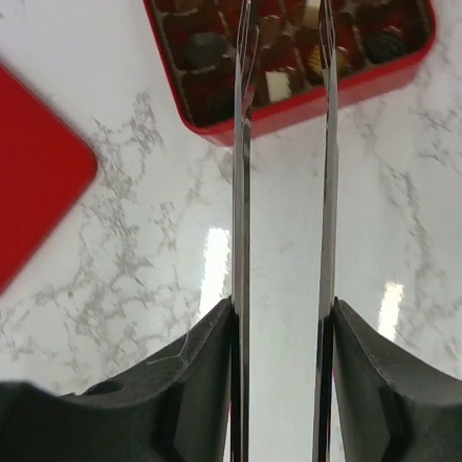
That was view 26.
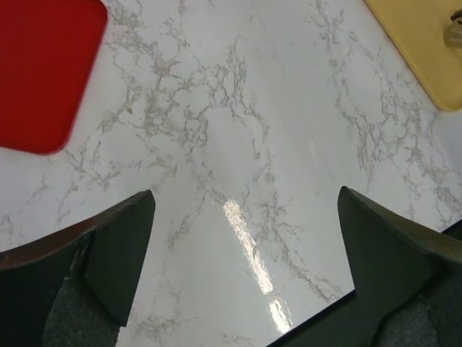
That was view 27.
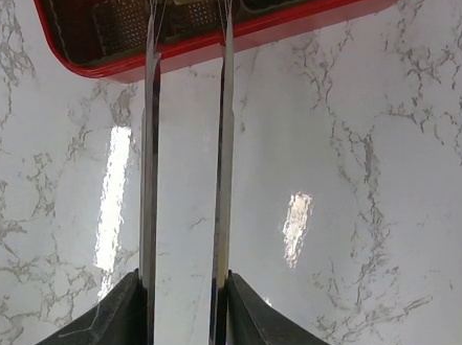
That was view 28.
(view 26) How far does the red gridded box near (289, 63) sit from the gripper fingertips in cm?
21.9
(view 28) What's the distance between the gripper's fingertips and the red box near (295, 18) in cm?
12.5
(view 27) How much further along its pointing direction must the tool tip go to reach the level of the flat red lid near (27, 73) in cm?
19.5
